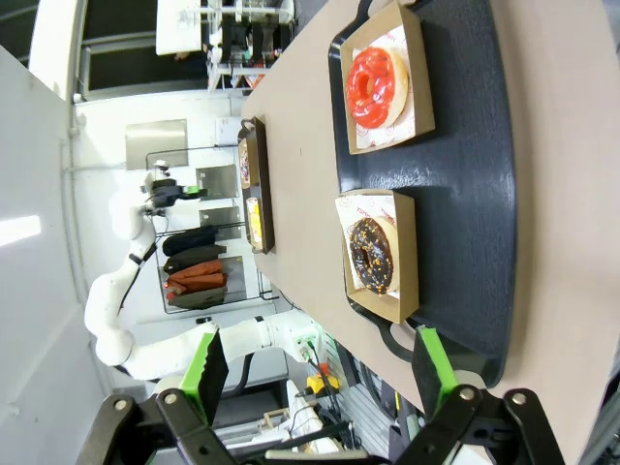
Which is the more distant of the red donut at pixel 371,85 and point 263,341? point 263,341
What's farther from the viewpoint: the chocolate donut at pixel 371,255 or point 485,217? chocolate donut at pixel 371,255
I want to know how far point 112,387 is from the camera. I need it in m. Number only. 3.974
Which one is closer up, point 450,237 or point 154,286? point 450,237
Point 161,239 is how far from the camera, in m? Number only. 4.148
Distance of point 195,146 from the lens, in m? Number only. 4.260
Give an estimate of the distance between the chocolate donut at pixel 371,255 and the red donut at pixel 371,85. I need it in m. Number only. 0.193
